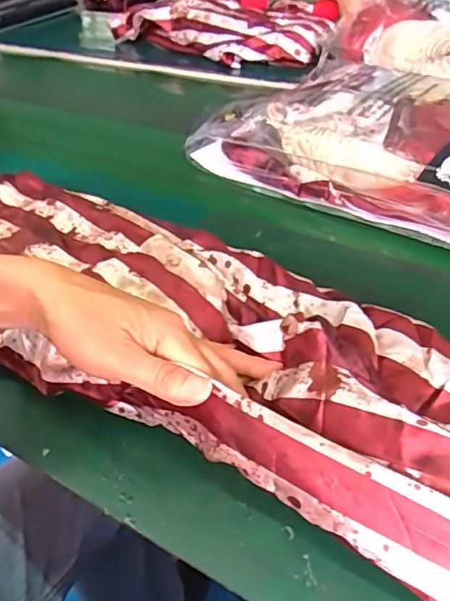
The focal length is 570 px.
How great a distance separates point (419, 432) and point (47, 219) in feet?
1.364

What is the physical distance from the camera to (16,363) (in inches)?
16.91

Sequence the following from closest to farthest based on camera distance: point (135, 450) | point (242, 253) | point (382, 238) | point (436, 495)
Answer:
point (436, 495) < point (135, 450) < point (242, 253) < point (382, 238)

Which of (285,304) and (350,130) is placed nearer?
(285,304)

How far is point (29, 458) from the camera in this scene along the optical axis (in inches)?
15.96

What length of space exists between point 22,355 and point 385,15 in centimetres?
76.4

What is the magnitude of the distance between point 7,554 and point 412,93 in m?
0.652

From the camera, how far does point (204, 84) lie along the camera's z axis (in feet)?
3.607

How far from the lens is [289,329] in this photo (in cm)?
38.6

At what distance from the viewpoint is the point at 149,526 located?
0.352 metres

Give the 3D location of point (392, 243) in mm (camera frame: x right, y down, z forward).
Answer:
(173, -57, 589)

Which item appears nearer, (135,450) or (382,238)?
(135,450)

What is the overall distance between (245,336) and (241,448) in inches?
4.48

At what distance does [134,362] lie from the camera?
341mm

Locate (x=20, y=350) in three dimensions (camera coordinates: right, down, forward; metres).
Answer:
(-0.153, 0.039, 0.425)

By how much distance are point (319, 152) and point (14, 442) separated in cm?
42.7

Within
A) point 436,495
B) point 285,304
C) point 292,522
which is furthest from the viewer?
point 285,304

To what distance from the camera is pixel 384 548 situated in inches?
11.15

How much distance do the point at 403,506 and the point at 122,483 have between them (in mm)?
191

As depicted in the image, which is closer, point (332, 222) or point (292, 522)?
point (292, 522)

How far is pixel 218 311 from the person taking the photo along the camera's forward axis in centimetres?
46.6

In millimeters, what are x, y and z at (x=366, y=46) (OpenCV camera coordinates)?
(217, -383, 889)

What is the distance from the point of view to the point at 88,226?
544 mm
